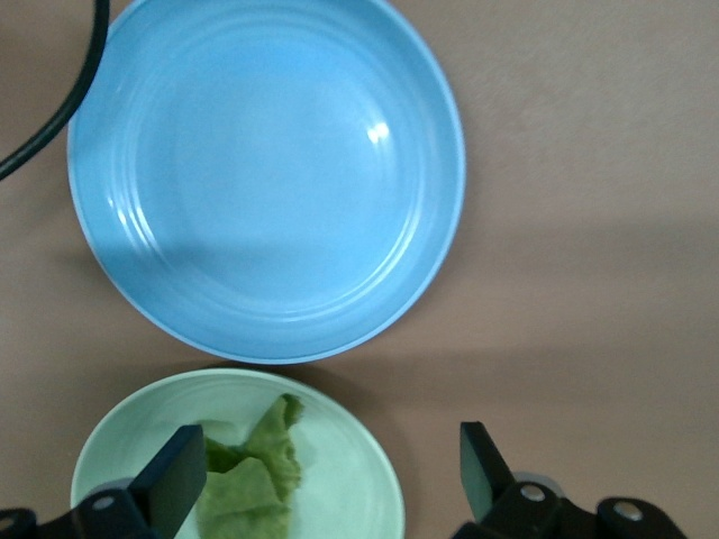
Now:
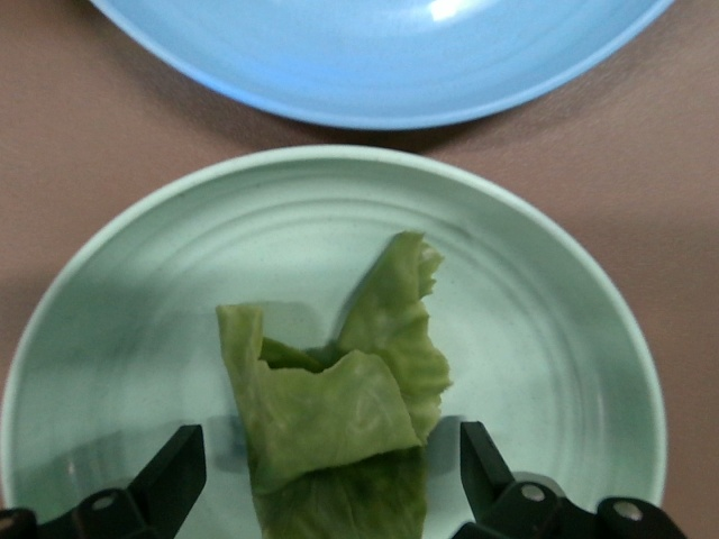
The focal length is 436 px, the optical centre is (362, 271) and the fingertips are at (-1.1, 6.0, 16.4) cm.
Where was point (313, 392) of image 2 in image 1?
[223, 480]
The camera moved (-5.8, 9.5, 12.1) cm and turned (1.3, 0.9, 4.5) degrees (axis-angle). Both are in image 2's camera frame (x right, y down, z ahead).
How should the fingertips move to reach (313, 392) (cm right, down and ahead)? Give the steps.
In image 1: (223, 480)
Lens distortion: small
Corrected for the turn = (223, 480) rotated by (-1.3, -0.9, -4.5) degrees = (231, 504)
Parallax in y = 504 - 392 = 112 px
Pixels from centre = 504 - 271 = 233 px
Depth = (focal length * move down - pixels from centre * move ahead) / parallax = (436 * 9.5 - 233 * 12.1) / 112 = (4142 - 2819.3) / 112 = 1322.7 / 112 = 11.8 cm
Right of the camera = (x - centre x) * depth / focal length = (313 - 362) * 11.8 / 436 = -1.3 cm
Down from the camera = (y - centre y) * depth / focal length = (392 - 271) * 11.8 / 436 = 3.3 cm
Offset = (right, down, depth) - fingertips = (-1.3, 3.3, 11.8) - (-1.1, 6.0, 16.4) = (-0.2, -2.7, -4.6) cm
Would closing now pinch that exact spot? no
